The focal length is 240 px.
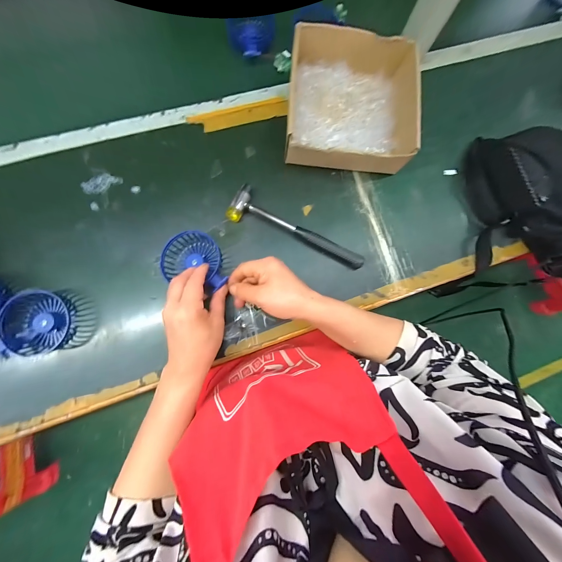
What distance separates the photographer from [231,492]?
0.21 meters

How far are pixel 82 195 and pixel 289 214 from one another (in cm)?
32.6

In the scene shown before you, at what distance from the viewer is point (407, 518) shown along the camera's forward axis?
17.8cm

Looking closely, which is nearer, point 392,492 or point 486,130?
point 392,492

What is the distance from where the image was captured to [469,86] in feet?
1.49

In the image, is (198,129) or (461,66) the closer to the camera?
(198,129)

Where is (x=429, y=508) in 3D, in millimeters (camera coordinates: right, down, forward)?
(102, 157, 164)

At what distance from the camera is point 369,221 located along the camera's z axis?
1.375 feet

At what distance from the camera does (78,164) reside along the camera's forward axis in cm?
37.5

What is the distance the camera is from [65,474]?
928mm

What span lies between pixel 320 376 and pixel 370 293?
0.590 feet

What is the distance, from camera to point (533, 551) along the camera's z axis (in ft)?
0.45

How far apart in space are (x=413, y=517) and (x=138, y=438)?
299 millimetres

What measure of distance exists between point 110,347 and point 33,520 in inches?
49.52

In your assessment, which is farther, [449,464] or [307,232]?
[307,232]

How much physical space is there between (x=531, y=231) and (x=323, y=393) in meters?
0.47

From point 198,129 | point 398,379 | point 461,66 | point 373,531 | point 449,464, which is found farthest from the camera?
point 461,66

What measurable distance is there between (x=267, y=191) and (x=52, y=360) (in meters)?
0.41

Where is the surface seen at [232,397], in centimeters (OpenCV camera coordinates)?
(-6.1, 14.8, 30.2)

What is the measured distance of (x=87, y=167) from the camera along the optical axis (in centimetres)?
38.0

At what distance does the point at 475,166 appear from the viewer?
429 mm

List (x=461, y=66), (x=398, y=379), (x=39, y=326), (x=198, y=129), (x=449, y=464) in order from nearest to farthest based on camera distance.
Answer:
(x=449, y=464) < (x=398, y=379) < (x=39, y=326) < (x=198, y=129) < (x=461, y=66)

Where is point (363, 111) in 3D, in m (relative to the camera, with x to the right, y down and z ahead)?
(0.146, -0.299, 0.422)
